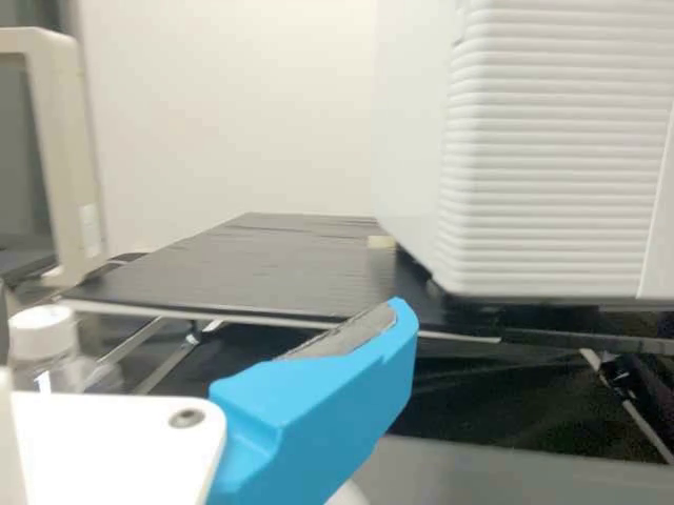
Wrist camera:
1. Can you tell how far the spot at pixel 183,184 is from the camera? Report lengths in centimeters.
~118.7 centimeters.
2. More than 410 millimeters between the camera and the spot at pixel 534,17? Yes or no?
No.
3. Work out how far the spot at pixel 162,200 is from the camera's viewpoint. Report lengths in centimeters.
~120.8 centimeters.
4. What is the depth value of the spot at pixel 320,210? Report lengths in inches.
~45.2 inches.
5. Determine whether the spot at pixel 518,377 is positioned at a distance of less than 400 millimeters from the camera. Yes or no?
No.
